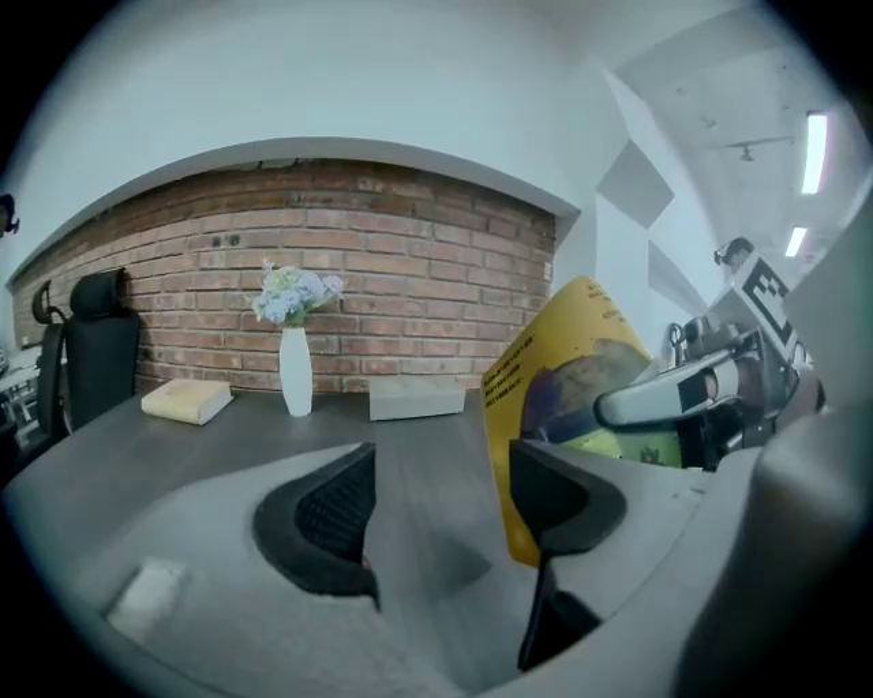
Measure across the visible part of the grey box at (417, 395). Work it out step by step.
Real size ≈ 24.1 cm
Endpoints: (368, 399), (465, 392)
Apparent size = √((465 - 368)² + (399 - 392)²) = 97 px
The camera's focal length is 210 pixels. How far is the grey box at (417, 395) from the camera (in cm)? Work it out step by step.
Distance = focal length × real size / apparent size = 210 × 24.1 / 97 = 52.2 cm
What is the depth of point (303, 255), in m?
0.48
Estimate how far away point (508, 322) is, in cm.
69.9
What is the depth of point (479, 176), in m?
0.48
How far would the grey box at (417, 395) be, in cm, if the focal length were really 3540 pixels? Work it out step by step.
Distance = focal length × real size / apparent size = 3540 × 24.1 / 97 = 879.5 cm
